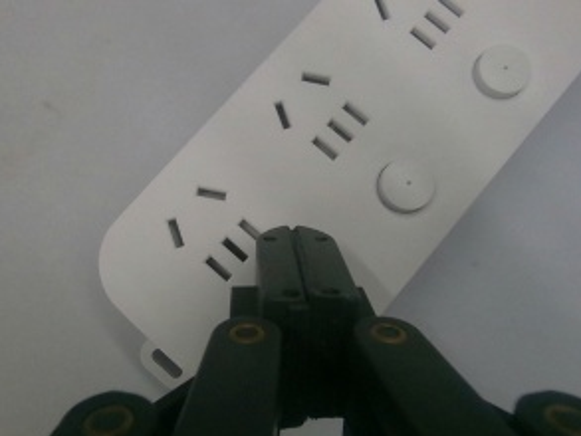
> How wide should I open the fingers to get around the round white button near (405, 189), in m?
0.014
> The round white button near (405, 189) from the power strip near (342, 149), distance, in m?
0.019
